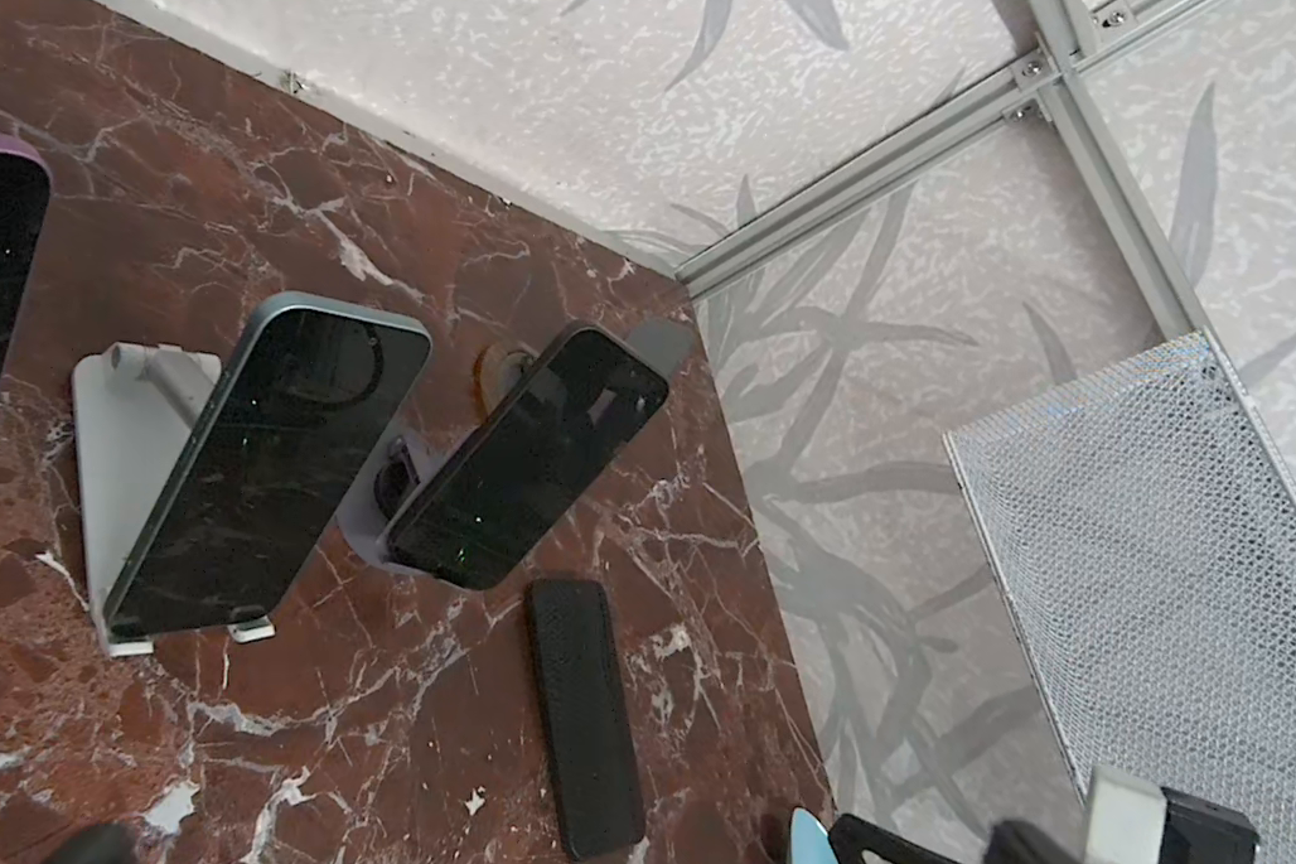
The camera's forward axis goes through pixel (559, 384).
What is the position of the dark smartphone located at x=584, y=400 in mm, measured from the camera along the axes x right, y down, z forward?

(12, 5, 397)

